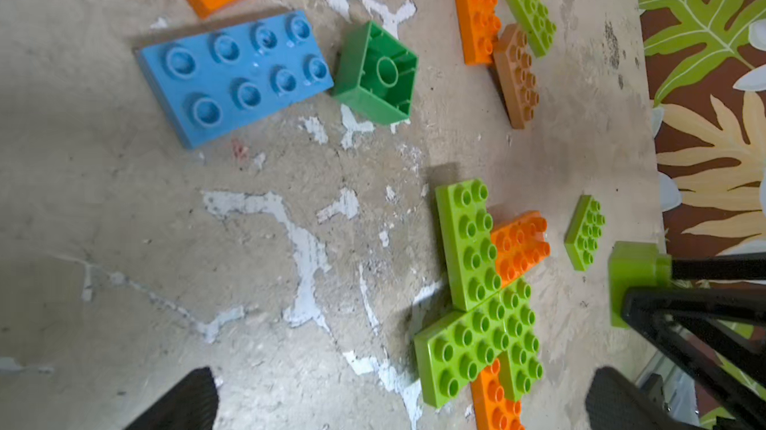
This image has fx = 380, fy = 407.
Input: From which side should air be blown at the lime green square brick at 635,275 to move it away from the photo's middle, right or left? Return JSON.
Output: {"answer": "left"}
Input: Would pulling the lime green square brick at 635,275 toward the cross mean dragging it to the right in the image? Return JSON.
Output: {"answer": "no"}
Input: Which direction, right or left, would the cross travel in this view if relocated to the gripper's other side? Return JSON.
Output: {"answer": "left"}
